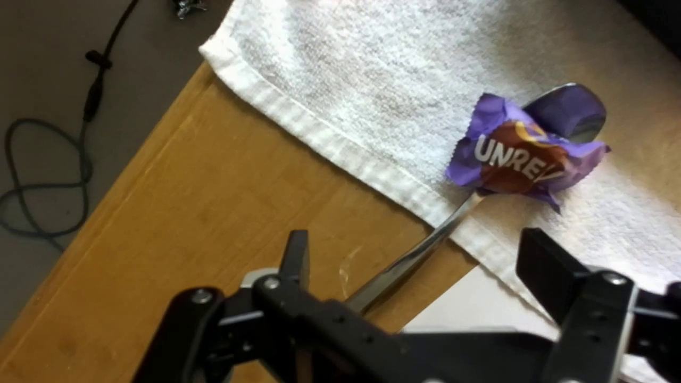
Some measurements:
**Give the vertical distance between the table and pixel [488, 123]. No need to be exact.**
27 millimeters.

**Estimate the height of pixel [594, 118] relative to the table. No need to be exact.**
21 millimeters.

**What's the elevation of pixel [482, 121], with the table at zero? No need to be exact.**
26 millimeters.

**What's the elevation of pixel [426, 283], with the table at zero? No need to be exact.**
0 millimeters.

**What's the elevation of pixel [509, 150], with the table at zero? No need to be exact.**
34 millimeters.

